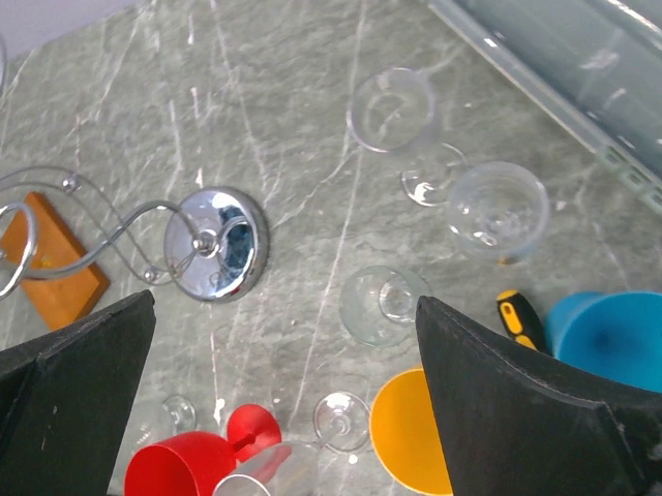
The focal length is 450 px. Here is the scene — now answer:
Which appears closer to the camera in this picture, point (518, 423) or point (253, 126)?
point (518, 423)

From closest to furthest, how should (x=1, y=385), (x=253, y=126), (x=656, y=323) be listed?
(x=1, y=385) → (x=656, y=323) → (x=253, y=126)

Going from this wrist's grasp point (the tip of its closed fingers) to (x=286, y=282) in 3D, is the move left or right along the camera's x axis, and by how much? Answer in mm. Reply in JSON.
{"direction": "left", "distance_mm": 38}

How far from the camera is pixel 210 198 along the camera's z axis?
21.68 inches

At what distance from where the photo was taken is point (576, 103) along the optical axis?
0.331 m

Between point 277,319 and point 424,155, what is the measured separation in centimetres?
24.9

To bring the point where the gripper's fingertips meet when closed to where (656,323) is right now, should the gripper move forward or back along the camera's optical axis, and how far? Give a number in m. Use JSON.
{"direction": "forward", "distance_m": 0.159}

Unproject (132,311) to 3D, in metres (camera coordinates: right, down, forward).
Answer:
(-0.057, 0.018, 0.126)

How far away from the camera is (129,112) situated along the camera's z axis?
0.630 meters

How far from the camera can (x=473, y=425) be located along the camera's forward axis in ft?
0.332

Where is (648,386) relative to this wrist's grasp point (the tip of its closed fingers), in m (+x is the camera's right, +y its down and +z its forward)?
(0.243, 0.082, 0.187)

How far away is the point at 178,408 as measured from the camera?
0.573 meters

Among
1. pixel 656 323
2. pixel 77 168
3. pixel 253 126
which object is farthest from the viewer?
pixel 77 168

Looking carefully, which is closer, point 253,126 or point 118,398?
point 118,398

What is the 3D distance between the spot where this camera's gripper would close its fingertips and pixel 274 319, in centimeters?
39.3

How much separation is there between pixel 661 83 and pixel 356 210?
29.7 cm

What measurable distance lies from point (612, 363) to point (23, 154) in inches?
33.30

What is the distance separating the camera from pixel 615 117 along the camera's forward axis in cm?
30.9

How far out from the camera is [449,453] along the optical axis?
0.386 ft

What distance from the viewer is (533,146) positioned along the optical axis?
0.447 meters

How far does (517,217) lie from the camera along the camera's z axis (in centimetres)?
29.1

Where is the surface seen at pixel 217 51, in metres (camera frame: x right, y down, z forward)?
(-0.150, -0.261, 0.582)

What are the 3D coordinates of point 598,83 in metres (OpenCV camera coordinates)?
(0.170, -0.105, 0.296)

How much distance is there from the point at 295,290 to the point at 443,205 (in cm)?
19.1

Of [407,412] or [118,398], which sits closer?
[118,398]

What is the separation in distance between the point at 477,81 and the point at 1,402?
488 millimetres

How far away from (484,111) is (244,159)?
28.2 cm
